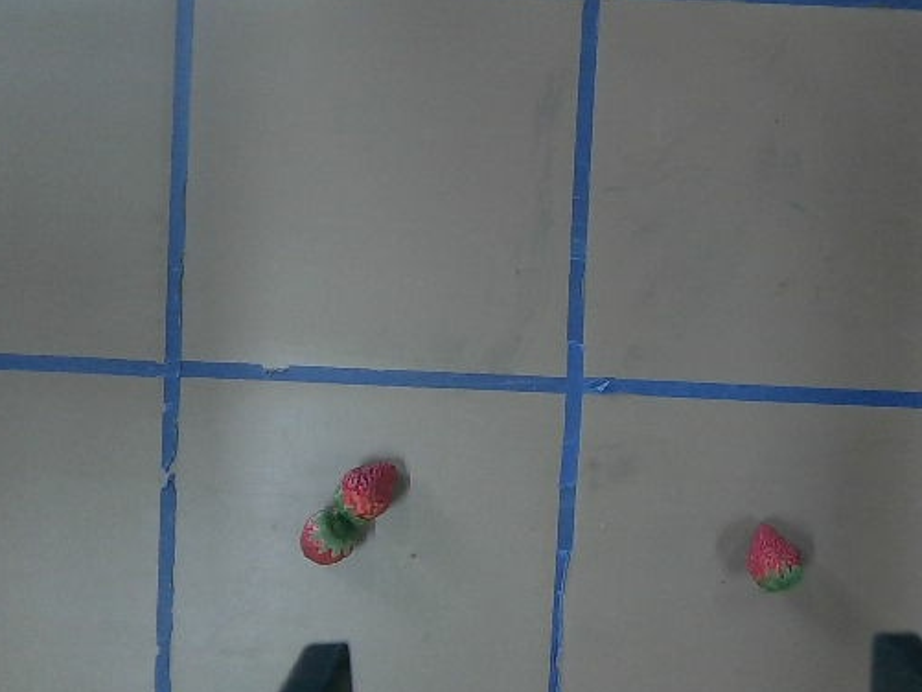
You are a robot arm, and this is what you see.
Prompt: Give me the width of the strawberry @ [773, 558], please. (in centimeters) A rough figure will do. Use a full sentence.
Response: The estimated width of the strawberry @ [773, 558] is 3 centimeters.

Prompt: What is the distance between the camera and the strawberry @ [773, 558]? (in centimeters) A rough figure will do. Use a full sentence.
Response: The depth of the strawberry @ [773, 558] is 49 centimeters.

